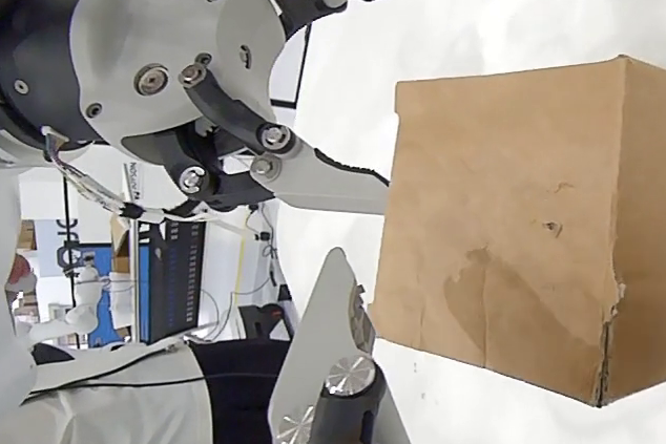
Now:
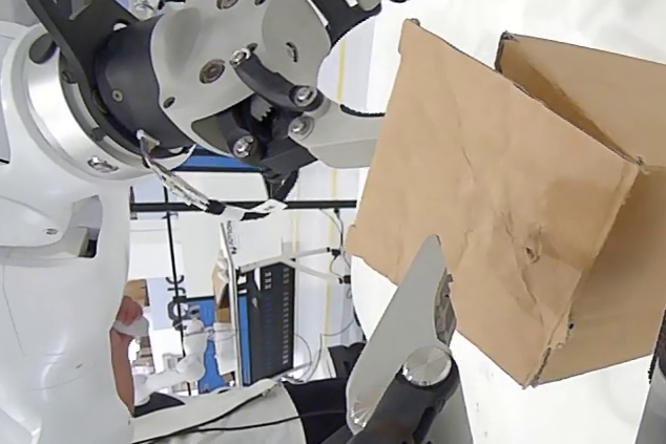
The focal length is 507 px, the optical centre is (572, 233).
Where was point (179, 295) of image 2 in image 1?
[71, 240]
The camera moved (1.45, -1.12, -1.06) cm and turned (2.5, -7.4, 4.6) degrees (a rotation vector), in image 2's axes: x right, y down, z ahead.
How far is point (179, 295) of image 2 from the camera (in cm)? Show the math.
Match in image 1: (71, 240)
Lens distortion: too large to triangulate
Depth ~ 365.8 cm
